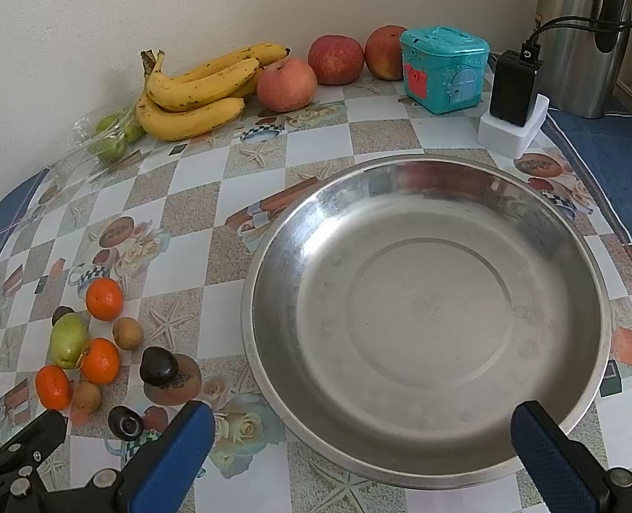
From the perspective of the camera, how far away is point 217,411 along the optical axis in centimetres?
21.1

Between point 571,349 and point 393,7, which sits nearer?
point 571,349

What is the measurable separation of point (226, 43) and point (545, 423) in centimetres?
58.1

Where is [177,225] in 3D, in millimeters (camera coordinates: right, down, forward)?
(-139, -34, 329)

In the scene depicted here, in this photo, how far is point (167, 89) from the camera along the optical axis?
1.306 ft

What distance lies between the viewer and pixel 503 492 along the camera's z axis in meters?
0.143

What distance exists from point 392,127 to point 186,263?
0.810 ft

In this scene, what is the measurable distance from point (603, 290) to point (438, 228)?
13.5 cm

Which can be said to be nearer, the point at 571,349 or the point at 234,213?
the point at 571,349

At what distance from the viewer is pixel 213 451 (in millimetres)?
194

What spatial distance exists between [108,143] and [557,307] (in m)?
0.557

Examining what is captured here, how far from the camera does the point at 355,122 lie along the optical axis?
36.8 centimetres

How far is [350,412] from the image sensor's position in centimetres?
19.2

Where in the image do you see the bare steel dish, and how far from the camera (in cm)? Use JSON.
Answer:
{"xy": [420, 311], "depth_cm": 22.4}

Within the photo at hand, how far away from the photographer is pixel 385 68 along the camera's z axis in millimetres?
408

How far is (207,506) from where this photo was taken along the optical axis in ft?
0.567

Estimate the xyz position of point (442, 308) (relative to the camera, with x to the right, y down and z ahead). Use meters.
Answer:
(0.085, 0.034, 0.222)

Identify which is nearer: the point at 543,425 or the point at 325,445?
the point at 543,425

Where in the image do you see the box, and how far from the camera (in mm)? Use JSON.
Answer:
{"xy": [444, 68], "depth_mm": 308}
